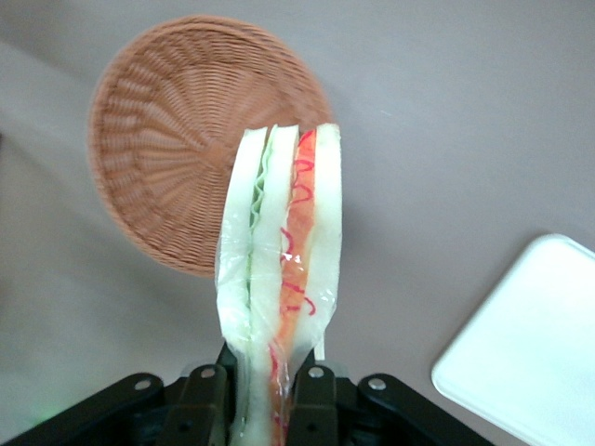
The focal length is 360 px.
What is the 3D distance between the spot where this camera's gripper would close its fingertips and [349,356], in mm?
385

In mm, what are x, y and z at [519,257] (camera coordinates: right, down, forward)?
(281, 39, 460)

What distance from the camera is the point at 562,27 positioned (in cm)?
39.7

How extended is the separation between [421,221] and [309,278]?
0.350 metres

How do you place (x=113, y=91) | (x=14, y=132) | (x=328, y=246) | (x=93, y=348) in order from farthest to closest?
(x=93, y=348)
(x=14, y=132)
(x=113, y=91)
(x=328, y=246)

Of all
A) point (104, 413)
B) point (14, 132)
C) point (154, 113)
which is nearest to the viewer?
point (104, 413)

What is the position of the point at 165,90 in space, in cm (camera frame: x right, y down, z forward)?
(-16.6, -16.9, 44.2)

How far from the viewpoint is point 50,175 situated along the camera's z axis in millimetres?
496

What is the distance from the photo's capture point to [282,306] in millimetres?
143

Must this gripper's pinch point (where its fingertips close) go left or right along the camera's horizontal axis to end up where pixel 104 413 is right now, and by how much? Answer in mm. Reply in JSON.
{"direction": "left", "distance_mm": 40}

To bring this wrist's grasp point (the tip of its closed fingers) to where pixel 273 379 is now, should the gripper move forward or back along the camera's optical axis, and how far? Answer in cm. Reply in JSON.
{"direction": "back", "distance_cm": 2.9}

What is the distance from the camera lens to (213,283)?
0.510m

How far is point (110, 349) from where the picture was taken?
0.553 metres

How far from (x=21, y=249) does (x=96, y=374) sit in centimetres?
22.3

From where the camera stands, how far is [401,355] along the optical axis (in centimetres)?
50.8

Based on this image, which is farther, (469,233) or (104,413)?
(469,233)

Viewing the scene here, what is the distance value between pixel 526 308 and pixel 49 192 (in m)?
0.666

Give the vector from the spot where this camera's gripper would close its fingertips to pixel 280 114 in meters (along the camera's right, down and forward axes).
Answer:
(-0.012, -0.189, 0.272)

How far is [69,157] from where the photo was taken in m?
0.487

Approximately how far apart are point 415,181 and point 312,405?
0.397m

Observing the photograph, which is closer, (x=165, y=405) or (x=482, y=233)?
(x=165, y=405)

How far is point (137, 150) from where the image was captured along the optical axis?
46.3cm

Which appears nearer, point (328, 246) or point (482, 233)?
point (328, 246)

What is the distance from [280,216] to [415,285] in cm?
37.4

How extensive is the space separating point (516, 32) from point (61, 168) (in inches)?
23.34

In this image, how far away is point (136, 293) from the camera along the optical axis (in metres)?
0.526

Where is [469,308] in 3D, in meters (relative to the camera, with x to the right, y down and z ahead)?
(0.228, 0.108, 0.482)
